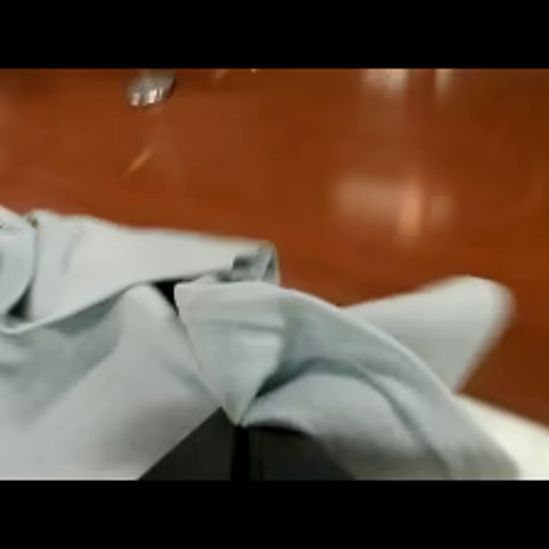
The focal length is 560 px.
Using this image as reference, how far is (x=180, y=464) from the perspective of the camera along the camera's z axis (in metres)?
0.138
